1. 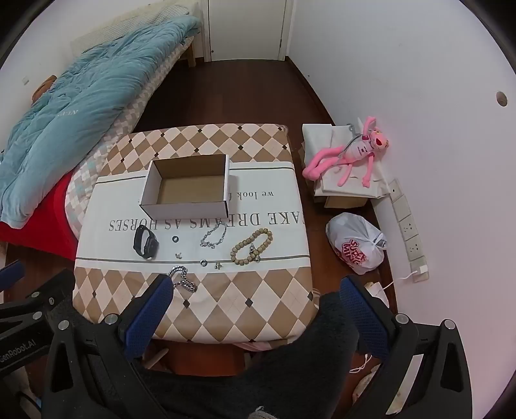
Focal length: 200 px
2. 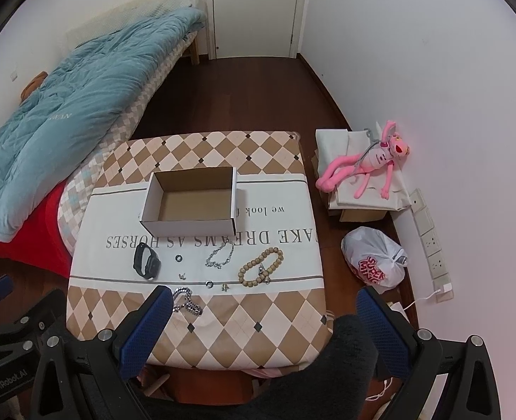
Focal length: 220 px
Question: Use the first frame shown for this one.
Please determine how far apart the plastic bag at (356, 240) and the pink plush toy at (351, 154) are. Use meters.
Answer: roughly 0.389 meters

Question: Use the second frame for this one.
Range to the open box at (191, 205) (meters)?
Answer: roughly 0.461 meters

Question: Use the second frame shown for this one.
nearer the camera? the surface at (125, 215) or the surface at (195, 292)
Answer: the surface at (195, 292)

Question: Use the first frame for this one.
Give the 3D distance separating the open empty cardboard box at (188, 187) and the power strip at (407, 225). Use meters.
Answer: roughly 0.805 meters

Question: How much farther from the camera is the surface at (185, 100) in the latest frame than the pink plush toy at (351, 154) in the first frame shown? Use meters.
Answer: 0.656 meters

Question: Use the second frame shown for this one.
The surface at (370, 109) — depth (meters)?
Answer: roughly 0.941 meters

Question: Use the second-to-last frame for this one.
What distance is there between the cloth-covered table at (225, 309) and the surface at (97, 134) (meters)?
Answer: roughly 0.659 meters

